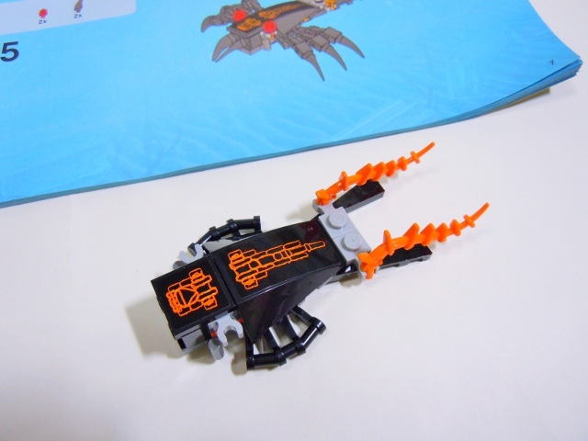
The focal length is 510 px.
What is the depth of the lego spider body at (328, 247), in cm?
14.2
